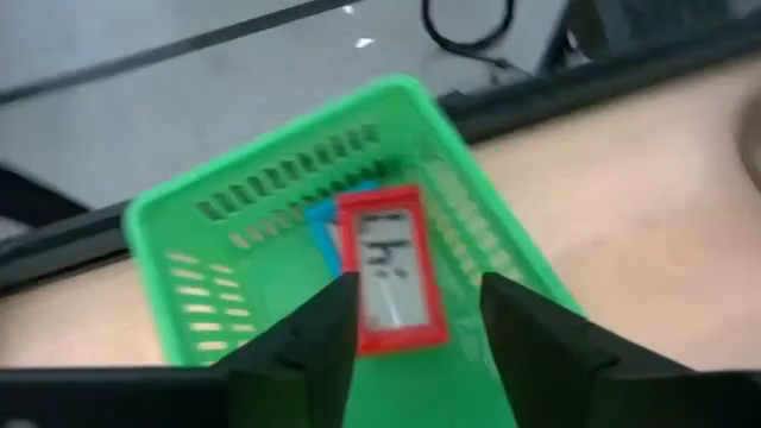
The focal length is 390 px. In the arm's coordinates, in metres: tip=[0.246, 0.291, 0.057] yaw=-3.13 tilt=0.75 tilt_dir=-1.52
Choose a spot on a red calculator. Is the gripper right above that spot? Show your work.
Red calculator: pixel (392, 266)
Spot straight below the gripper: (414, 307)
Offset right in the image ≈ -0.008 m
Offset up in the image ≈ 0.015 m
Image right, in the arm's axes = (cos(yaw), sin(yaw)) = (cos(-3.13), sin(-3.13)) = (-1.000, -0.012)
Image up, in the arm's axes = (-sin(yaw), cos(yaw)) = (0.012, -1.000)
Move = offset right × image right + offset up × image up = -0.008 × (-1.000, -0.012) + 0.015 × (0.012, -1.000) = (0.008, -0.015) m
New position = tip + move = (0.246, 0.291) + (0.008, -0.015) = (0.254, 0.276) m
Length of the move = √(0.008² + (-0.015)²) = 0.017 m
Lined up (within 0.02 m)? 0.017 < 0.02, so yes
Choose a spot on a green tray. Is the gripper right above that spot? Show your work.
Green tray: pixel (190, 214)
Spot straight below the gripper: (414, 307)
Offset right in the image ≈ -0.085 m
Offset up in the image ≈ 0.033 m
Image right, in the arm's axes = (cos(yaw), sin(yaw)) = (cos(-3.13), sin(-3.13)) = (-1.000, -0.012)
Image up, in the arm's axes = (-sin(yaw), cos(yaw)) = (0.012, -1.000)
Move = offset right × image right + offset up × image up = -0.085 × (-1.000, -0.012) + 0.033 × (0.012, -1.000) = (0.085, -0.032) m
New position = tip + move = (0.246, 0.291) + (0.085, -0.032) = (0.331, 0.259) m
Length of the move = √(0.085² + (-0.032)²) = 0.091 m
Lined up (within 0.02 m)? 0.091 ≥ 0.02, so no
